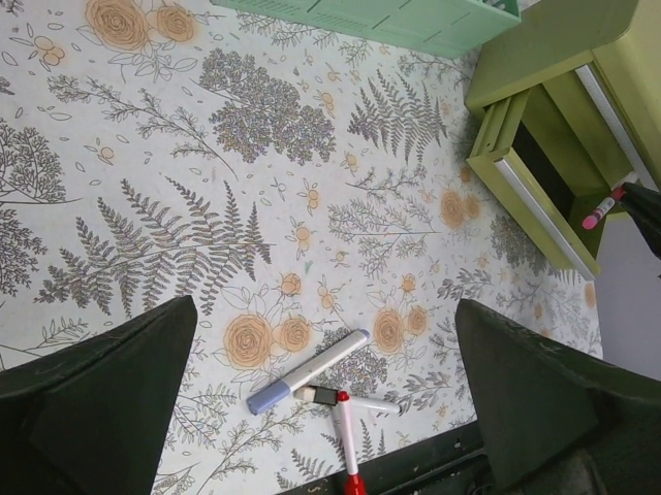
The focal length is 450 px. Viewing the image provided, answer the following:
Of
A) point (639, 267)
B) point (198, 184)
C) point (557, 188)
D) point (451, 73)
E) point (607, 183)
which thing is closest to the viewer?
point (198, 184)

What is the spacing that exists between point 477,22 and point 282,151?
0.263 metres

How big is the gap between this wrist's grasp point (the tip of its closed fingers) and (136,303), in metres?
0.179

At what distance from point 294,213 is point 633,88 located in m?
0.373

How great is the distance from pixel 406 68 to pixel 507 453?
1.497 ft

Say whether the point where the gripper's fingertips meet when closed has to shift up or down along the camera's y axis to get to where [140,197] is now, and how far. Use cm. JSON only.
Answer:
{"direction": "up", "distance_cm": 5.3}

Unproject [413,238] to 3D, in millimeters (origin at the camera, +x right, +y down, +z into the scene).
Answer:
(85, -9, 457)

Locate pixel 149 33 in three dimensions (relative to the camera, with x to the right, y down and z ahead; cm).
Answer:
(-12.7, -15.0, 31.0)

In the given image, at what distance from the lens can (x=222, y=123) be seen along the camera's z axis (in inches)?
13.24

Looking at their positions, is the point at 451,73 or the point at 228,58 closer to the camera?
the point at 228,58

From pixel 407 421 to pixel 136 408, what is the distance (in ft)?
1.171

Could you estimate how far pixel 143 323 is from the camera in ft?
0.377

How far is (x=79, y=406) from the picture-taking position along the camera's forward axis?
0.263 ft

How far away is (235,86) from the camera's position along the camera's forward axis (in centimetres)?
34.9

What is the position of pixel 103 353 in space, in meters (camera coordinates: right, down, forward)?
(-0.048, 0.022, 0.093)

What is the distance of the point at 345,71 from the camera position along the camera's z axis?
427mm

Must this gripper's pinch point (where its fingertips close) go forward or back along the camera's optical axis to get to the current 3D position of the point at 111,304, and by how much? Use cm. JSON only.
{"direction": "forward", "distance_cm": 12.2}

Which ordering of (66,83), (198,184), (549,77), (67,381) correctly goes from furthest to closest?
(549,77) → (198,184) → (66,83) → (67,381)

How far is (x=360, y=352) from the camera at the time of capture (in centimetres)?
39.2

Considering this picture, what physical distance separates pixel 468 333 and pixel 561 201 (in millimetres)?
590

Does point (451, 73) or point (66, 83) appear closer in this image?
point (66, 83)

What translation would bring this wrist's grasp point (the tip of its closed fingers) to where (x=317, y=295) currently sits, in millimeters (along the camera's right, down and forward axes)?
(-9, 20, 221)

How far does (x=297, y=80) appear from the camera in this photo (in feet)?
1.275

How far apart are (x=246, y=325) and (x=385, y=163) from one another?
218mm

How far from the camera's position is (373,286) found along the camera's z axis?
0.411 m

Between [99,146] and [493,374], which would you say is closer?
[493,374]

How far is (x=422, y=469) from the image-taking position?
0.428 metres
